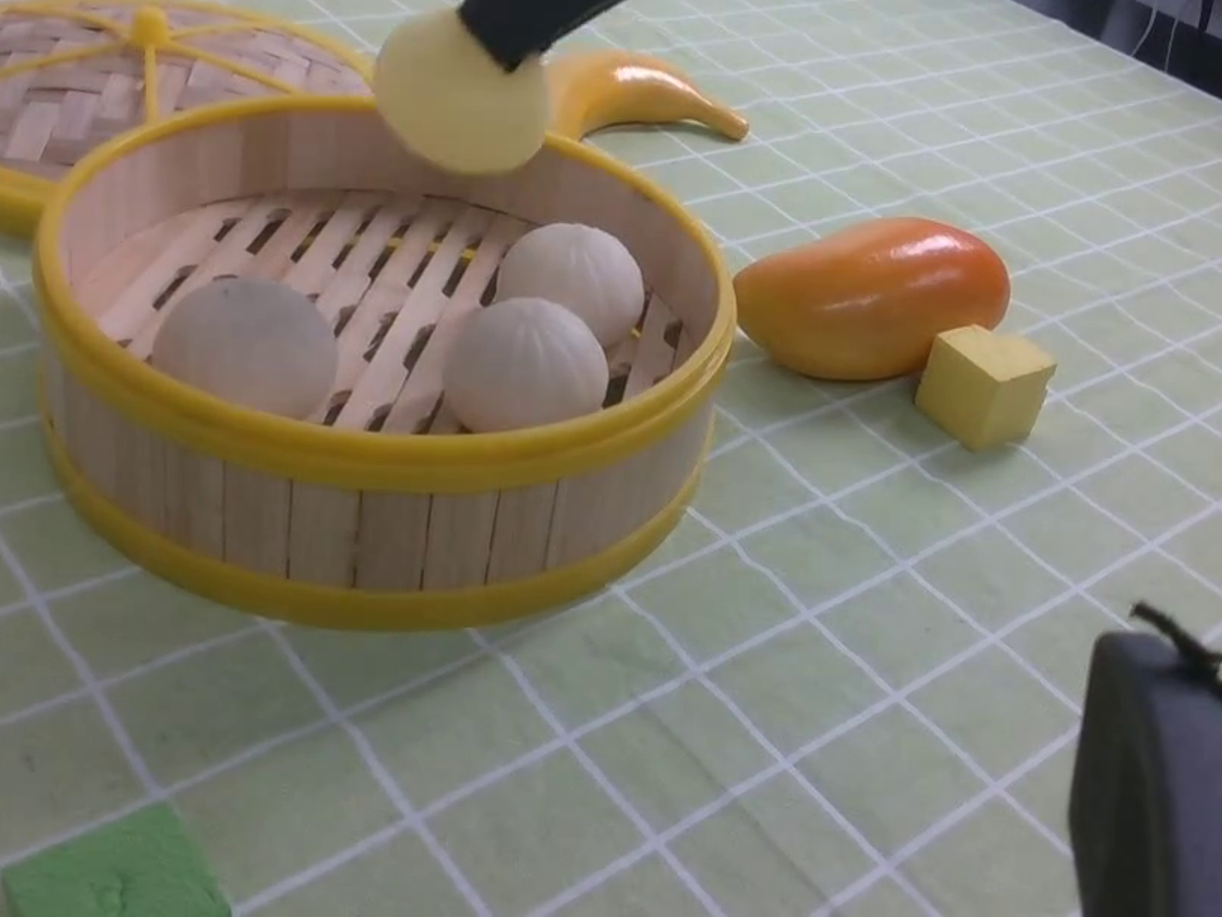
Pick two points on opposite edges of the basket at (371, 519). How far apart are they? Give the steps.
Physical size ≈ 20.0 cm
Edge pixels: (40, 302), (708, 436)
Size in pixels = √((708 - 40)² + (436 - 302)²) = 681 px
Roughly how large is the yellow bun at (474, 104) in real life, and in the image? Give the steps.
Physical size ≈ 5.6 cm
Edge pixels: (380, 50), (542, 144)
Size in pixels = √((542 - 380)² + (144 - 50)²) = 187 px
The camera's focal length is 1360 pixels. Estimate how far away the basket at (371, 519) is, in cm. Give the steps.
Depth = focal length · physical size / size in pixels = 1360 · 20.0 / 681 = 39.9 cm
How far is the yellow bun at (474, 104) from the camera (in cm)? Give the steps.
Depth = focal length · physical size / size in pixels = 1360 · 5.6 / 187 = 40.7 cm
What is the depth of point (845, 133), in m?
0.77
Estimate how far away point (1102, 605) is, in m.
0.47
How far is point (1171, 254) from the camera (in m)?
0.72
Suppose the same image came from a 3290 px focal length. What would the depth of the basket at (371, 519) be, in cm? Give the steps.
Depth = focal length · physical size / size in pixels = 3290 · 20.0 / 681 = 96.6 cm
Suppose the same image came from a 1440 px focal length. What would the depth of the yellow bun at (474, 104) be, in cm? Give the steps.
Depth = focal length · physical size / size in pixels = 1440 · 5.6 / 187 = 43.1 cm
